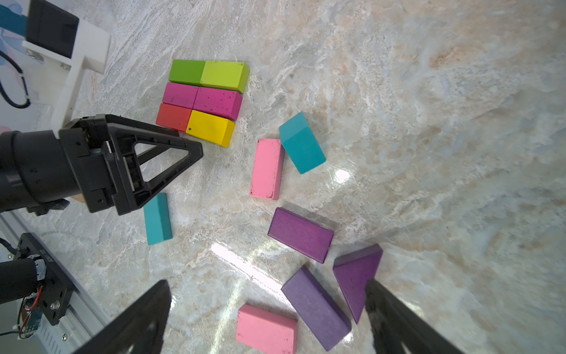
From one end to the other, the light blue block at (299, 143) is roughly fifty-four millimetres.
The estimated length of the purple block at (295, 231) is fifty-nine millimetres.
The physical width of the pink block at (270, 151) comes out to thirty-one millimetres.
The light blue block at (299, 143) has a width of thirty-one millimetres.
